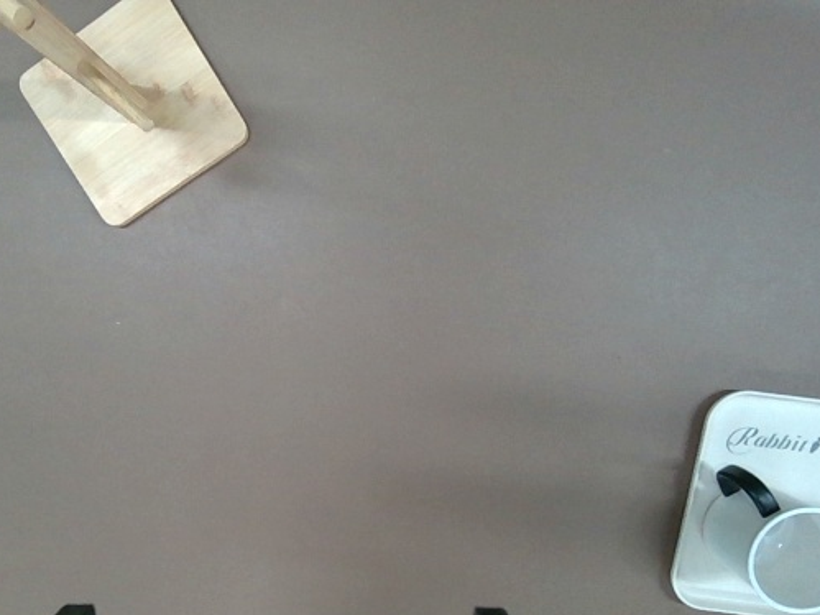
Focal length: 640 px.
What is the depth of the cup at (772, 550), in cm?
55.5
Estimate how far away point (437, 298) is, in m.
0.603
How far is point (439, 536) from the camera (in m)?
0.640
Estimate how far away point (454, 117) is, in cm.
57.6
